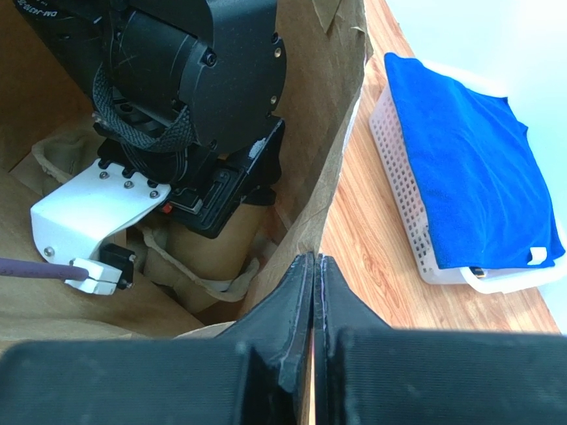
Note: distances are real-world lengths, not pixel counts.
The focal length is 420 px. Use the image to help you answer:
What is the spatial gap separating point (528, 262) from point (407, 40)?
501 millimetres

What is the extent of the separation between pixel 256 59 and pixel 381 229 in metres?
0.452

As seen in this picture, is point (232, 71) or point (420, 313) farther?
point (420, 313)

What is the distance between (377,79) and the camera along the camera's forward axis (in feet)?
2.376

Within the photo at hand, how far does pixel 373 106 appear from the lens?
691 millimetres

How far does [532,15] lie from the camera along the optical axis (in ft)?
2.066

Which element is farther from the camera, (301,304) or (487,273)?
(487,273)

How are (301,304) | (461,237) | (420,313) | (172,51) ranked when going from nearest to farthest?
(301,304)
(172,51)
(461,237)
(420,313)

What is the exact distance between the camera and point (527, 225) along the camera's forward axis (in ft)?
1.840

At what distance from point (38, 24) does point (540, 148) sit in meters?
0.707

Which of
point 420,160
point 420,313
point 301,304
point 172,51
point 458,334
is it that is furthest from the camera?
point 420,313

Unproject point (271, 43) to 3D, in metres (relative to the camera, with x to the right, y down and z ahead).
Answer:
(-0.004, -0.067, 0.168)

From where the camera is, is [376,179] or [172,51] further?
[376,179]

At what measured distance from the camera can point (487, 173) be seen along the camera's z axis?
52.5 cm

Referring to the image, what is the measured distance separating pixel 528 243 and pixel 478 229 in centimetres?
13.3

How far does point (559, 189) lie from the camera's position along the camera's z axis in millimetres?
645

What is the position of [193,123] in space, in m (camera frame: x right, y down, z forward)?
(-0.034, -0.034, 0.163)

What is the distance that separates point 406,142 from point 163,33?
0.412 meters

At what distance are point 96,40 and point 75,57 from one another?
14mm

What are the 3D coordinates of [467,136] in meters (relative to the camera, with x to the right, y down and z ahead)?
(0.240, -0.099, 0.531)

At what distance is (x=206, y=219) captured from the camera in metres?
0.260

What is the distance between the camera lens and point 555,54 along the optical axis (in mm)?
614

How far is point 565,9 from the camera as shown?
23.27 inches
